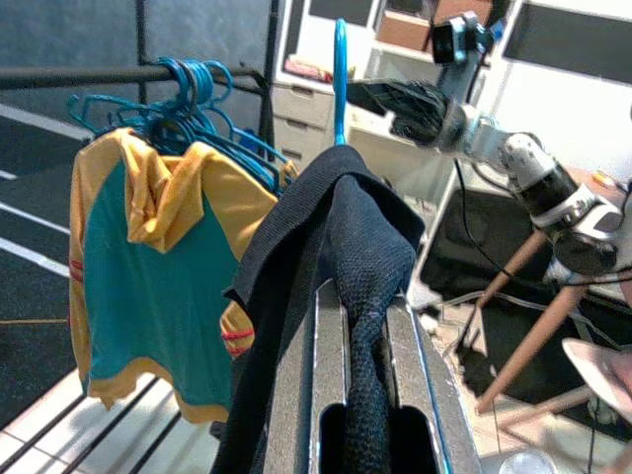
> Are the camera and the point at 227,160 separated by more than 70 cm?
no
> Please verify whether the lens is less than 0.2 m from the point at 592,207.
no
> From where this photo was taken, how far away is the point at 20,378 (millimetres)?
1073 mm
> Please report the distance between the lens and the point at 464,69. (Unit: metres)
0.433 m
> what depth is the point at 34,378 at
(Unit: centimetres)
108.0 cm
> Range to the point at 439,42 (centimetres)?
42.6 cm
